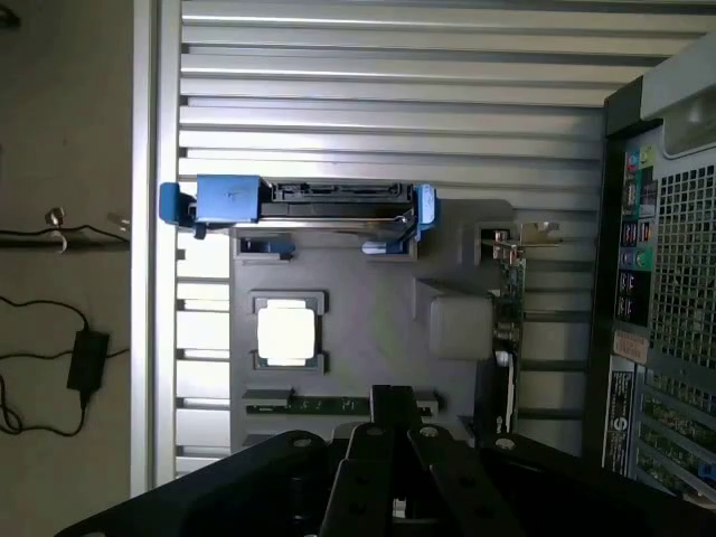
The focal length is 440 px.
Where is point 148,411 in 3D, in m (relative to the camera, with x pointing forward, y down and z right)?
(0.355, 0.112, -0.170)

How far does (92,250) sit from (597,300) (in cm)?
129.2

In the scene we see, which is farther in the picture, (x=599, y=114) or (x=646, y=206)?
(x=599, y=114)

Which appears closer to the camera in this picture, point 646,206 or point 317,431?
point 646,206

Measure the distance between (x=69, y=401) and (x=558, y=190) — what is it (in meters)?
1.40

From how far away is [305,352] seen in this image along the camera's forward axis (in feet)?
1.07

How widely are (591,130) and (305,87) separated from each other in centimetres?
22.5

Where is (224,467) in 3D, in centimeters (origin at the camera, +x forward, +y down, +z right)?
(9.1, 4.0, -2.8)

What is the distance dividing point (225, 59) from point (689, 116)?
1.053ft

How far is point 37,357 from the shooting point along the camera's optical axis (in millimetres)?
1245

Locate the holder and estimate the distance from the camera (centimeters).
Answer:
(369, 324), 33.8 centimeters

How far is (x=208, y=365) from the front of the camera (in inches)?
13.87

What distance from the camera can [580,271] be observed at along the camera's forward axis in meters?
0.34

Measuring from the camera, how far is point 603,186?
0.32 m

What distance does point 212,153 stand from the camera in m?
0.35

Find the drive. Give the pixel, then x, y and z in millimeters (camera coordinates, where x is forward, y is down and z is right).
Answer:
(303, 200), at (189, -31, -23)

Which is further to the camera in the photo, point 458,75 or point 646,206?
point 458,75

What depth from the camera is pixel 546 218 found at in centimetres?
34.4

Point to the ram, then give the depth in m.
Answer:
[324, 403], 0.336 m

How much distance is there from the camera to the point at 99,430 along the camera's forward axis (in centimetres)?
124.9
